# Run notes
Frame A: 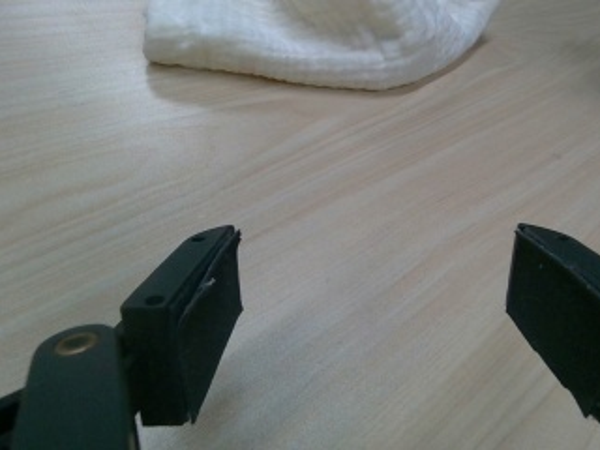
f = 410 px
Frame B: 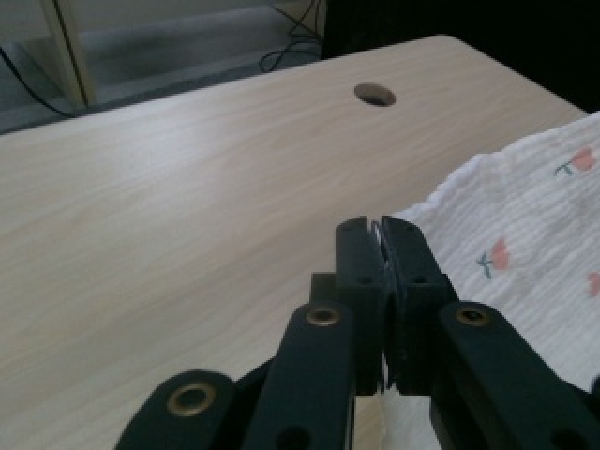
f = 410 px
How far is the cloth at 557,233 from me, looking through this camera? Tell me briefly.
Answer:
Maybe 9.1 inches.
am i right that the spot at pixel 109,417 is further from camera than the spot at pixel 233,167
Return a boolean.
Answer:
false
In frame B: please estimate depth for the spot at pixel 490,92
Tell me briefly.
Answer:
It's roughly 19.5 inches from the lens.
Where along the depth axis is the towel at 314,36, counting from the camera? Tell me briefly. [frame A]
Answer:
Somewhere near 9.9 inches.
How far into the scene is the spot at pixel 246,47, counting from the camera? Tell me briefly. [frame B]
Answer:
About 72.0 inches.
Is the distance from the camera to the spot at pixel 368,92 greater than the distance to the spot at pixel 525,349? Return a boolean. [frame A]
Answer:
true
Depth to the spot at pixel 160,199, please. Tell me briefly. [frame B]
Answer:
Approximately 12.2 inches.
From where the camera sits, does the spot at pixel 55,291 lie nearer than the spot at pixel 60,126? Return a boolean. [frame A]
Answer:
true
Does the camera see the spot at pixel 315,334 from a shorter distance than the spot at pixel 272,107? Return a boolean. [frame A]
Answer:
true
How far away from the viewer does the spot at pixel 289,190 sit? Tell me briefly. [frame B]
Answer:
Approximately 13.1 inches.
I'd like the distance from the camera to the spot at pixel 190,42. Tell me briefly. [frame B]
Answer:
70.2 inches, roughly.
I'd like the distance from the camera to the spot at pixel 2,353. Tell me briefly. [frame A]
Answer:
It's about 4.9 inches away.
